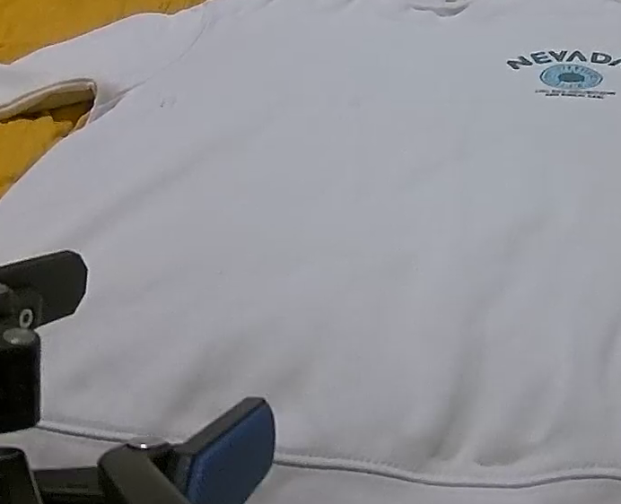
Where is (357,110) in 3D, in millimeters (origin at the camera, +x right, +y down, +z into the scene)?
(30, -95, 442)

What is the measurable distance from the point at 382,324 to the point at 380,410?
0.04m

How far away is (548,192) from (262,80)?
25.2 centimetres

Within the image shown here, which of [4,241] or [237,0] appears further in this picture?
[237,0]

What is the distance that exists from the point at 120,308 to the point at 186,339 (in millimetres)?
42

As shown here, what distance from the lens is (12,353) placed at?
4.70 inches

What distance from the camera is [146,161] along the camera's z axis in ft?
1.36

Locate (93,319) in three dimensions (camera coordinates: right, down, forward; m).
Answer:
(-0.101, 0.030, 0.296)

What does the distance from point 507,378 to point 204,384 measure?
0.12 metres

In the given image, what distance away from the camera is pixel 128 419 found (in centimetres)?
25.1

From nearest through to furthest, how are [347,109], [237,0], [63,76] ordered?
1. [347,109]
2. [63,76]
3. [237,0]

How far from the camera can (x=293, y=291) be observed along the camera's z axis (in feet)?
0.98

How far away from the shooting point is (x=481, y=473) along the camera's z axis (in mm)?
214

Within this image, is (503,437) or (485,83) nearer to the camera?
(503,437)

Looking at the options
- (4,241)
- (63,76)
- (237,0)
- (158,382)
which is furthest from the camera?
(237,0)

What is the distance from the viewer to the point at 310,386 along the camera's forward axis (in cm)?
25.3

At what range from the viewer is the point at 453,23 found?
0.55 meters

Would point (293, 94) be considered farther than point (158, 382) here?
Yes

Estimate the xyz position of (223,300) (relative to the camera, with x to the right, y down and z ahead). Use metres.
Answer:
(-0.039, 0.021, 0.297)

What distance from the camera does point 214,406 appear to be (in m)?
0.25

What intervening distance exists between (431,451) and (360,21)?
1.468ft

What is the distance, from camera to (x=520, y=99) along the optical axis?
435mm

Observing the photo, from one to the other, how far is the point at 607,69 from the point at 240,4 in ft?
1.20
